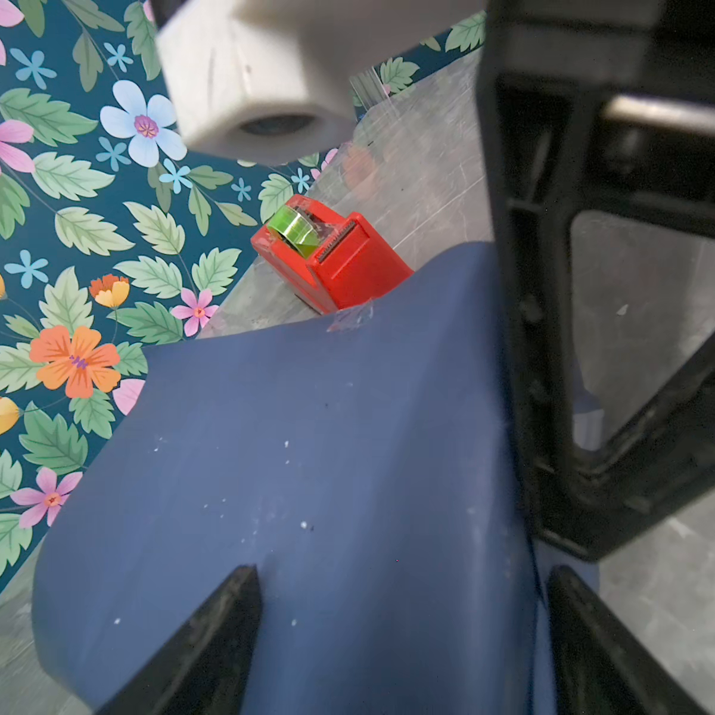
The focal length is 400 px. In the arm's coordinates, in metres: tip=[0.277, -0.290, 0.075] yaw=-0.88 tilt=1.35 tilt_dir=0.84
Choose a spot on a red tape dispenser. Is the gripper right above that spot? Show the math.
Red tape dispenser: at (339, 266)
Going straight down, the gripper lands at: (403, 591)
Error right in the picture ≈ -0.044 m
Error up in the picture ≈ 0.182 m
Picture right, in the arm's axes = (cos(yaw), sin(yaw)) = (cos(-0.88), sin(-0.88)) = (0.637, -0.771)
Picture up, in the arm's axes = (-sin(yaw), cos(yaw)) = (0.771, 0.637)
Move = error right * picture right + error up * picture up = -0.044 * (0.637, -0.771) + 0.182 * (0.771, 0.637) = (0.112, 0.150) m
New position = tip + move = (0.277, -0.290) + (0.112, 0.150) = (0.389, -0.140) m
Length of the move = sqrt(0.112^2 + 0.150^2) = 0.187 m
Lined up (within 0.02 m)? 0.187 >= 0.02, so no
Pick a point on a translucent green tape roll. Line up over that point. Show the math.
Translucent green tape roll: at (288, 221)
Going straight down, the gripper lands at: (403, 591)
Error right in the picture ≈ -0.085 m
Error up in the picture ≈ 0.250 m
Picture right, in the arm's axes = (cos(yaw), sin(yaw)) = (cos(-0.88), sin(-0.88)) = (0.637, -0.771)
Picture up, in the arm's axes = (-sin(yaw), cos(yaw)) = (0.771, 0.637)
Move = error right * picture right + error up * picture up = -0.085 * (0.637, -0.771) + 0.250 * (0.771, 0.637) = (0.139, 0.225) m
New position = tip + move = (0.277, -0.290) + (0.139, 0.225) = (0.416, -0.065) m
Length of the move = sqrt(0.139^2 + 0.225^2) = 0.264 m
Lined up to begin with (within 0.02 m)? 0.264 >= 0.02, so no
